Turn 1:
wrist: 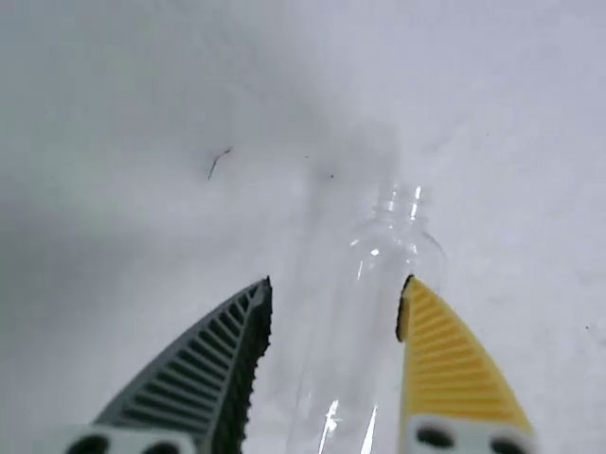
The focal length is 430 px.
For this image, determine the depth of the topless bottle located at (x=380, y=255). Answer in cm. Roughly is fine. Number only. 19
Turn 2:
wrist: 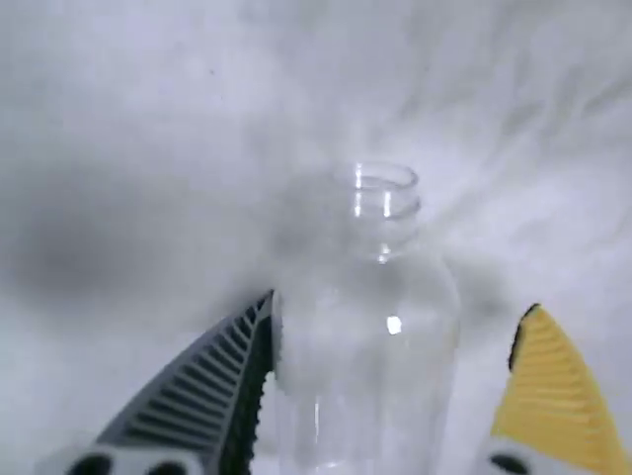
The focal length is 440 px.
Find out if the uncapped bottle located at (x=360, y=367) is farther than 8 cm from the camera Yes
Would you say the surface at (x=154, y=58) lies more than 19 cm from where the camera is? No
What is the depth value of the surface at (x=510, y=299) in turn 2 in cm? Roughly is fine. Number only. 13
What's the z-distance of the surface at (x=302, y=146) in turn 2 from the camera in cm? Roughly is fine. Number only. 11
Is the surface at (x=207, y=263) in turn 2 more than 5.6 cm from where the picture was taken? Yes
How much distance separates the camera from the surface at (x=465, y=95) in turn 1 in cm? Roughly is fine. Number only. 19
